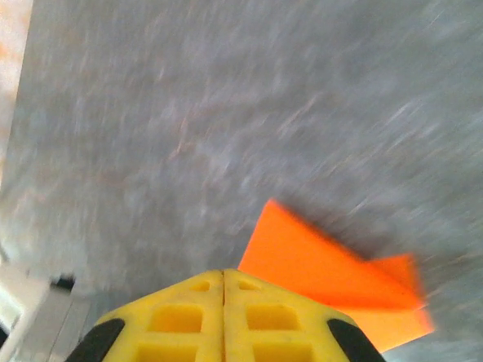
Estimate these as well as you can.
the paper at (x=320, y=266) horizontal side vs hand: Right
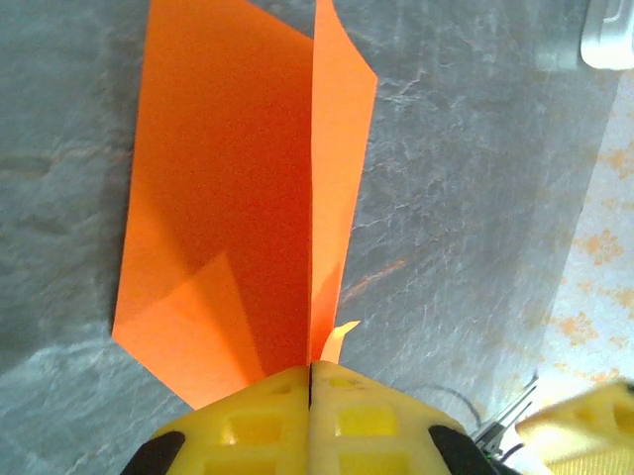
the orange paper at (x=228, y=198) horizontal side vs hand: Left
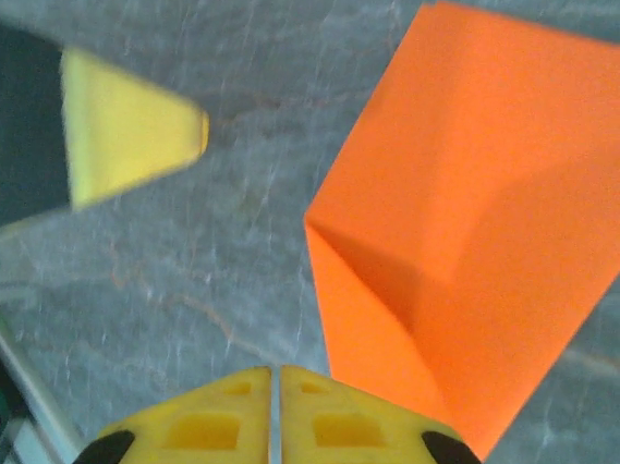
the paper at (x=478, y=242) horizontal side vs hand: Right
